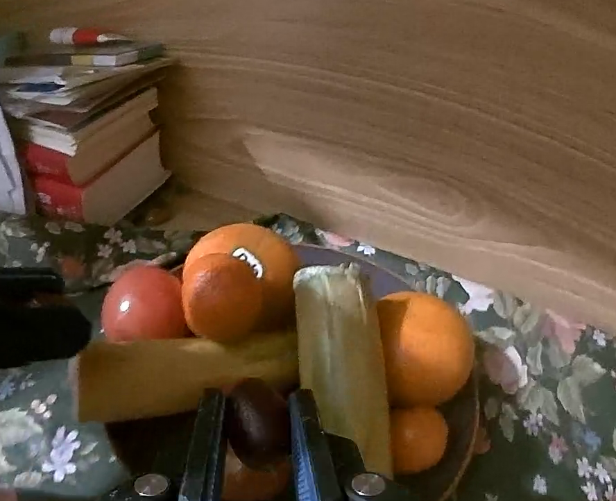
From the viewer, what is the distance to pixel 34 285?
133 mm

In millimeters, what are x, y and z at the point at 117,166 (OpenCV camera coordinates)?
(-145, -68, 304)

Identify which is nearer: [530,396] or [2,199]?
[530,396]

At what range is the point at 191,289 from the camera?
6.66 inches

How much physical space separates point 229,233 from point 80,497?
153mm

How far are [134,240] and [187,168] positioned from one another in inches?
3.69

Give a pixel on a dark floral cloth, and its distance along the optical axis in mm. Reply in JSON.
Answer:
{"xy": [597, 464], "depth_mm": 194}

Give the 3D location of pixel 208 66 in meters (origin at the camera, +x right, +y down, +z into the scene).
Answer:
(-0.071, -0.141, 0.299)

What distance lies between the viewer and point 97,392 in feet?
0.475

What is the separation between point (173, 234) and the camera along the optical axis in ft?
1.019

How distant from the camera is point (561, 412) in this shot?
22.9 centimetres

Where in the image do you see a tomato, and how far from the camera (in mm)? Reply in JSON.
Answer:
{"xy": [144, 304], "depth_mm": 185}

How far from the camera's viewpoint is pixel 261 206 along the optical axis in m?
0.354

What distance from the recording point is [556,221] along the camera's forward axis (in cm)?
25.8

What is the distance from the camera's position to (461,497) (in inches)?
6.93

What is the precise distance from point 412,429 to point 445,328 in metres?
0.050

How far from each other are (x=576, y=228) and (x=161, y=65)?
12.61 inches

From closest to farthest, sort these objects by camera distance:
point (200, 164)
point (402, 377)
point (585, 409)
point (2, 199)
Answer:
1. point (402, 377)
2. point (585, 409)
3. point (2, 199)
4. point (200, 164)

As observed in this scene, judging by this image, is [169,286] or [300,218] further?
[300,218]

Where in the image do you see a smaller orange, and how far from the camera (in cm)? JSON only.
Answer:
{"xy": [221, 297], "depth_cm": 16.6}

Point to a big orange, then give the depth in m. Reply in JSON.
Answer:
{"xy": [241, 269], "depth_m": 0.172}
